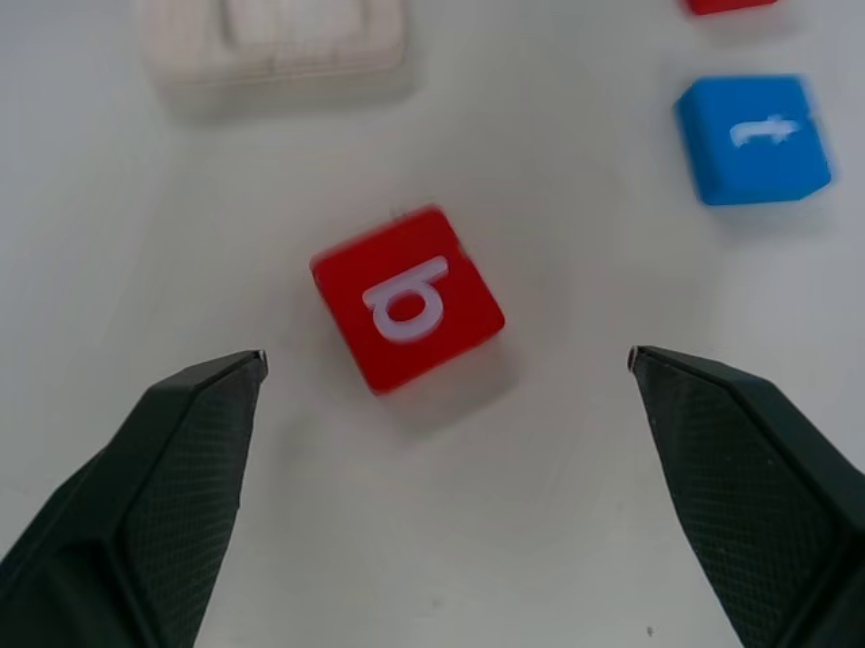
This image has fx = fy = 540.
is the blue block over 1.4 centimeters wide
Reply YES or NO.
YES

